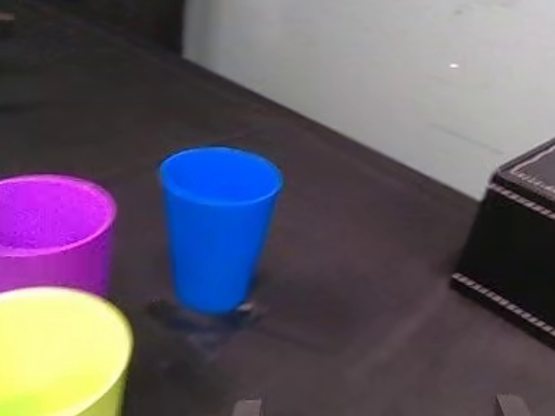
**Which sits closer to the camera, the spot at pixel 147,320 or the spot at pixel 437,277, in this frame?**
The spot at pixel 147,320

**Between the spot at pixel 87,174 and the spot at pixel 166,327, which is at greater depth?**
The spot at pixel 87,174

**Need the farther of the spot at pixel 29,396 and the spot at pixel 208,219 from the camera.**
The spot at pixel 208,219

**For this image, is the spot at pixel 339,256 less than 90 centimetres away from the camera? Write 1 for yes and 0 for no.**
1

**Q: distance between the spot at pixel 29,396 and the spot at pixel 166,327? Write numbers in words.**
Ten centimetres

